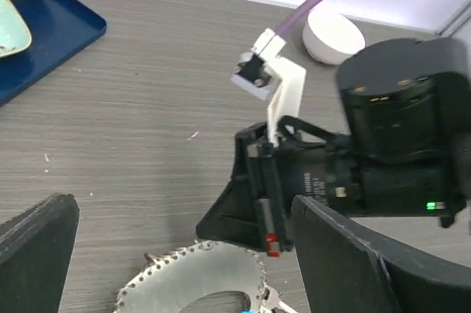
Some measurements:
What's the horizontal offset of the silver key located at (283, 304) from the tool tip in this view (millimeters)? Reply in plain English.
The lateral offset of the silver key located at (283, 304) from the gripper fingertips is 102 mm right.

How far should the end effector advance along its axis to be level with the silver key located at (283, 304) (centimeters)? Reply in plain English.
To be level with the silver key located at (283, 304), the gripper must still advance 6.8 cm.

